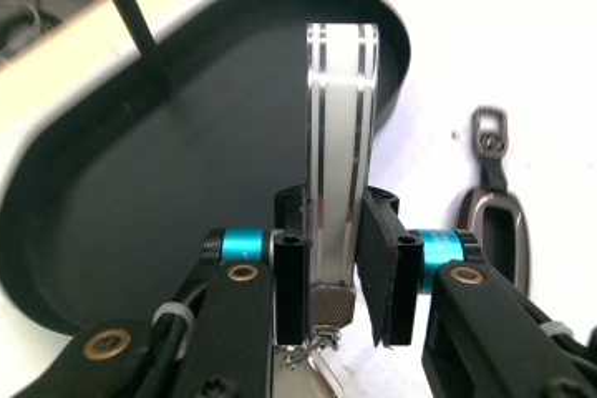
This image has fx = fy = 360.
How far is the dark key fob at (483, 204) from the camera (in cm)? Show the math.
Actual span ≈ 3.4 cm
Edge pixels: (460, 209), (517, 198)
Apparent span = sqrt((517 - 460)^2 + (209 - 198)^2) = 58 px
Distance = focal length * actual span / apparent span = 360 * 3.4 / 58 = 21.1 cm
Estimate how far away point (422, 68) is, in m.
0.271
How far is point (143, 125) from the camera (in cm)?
25.4
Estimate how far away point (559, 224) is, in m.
0.221
